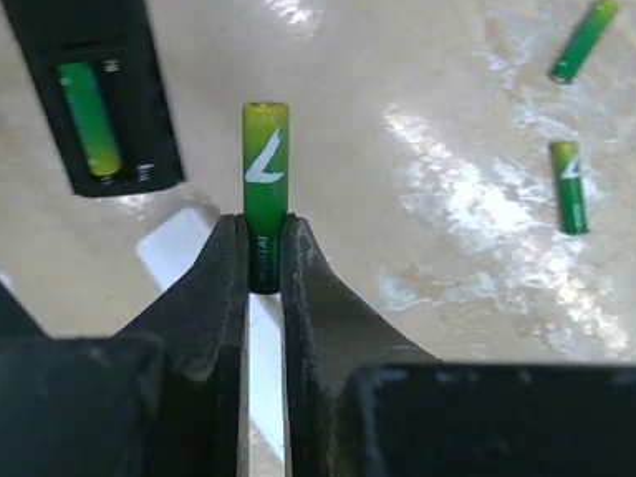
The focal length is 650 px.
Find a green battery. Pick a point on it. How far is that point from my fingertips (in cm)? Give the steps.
Where the fingertips would meet: at (267, 231), depth ≈ 14.9 cm
Green battery: at (265, 121), depth ≈ 13.7 cm
Forward = object depth - fingertip depth = 13.7 - 14.9 = -1.2 cm
Right of the fingertips ≈ 0.0 cm
Down from the fingertips ≈ -2.4 cm
Straight-line distance = √(forward² + right² + down²) = √((-1.2)² + 0.0² + (-2.4)²) = 2.7 cm
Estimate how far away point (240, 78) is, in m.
0.32
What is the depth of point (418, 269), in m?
0.31
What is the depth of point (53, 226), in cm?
32.7
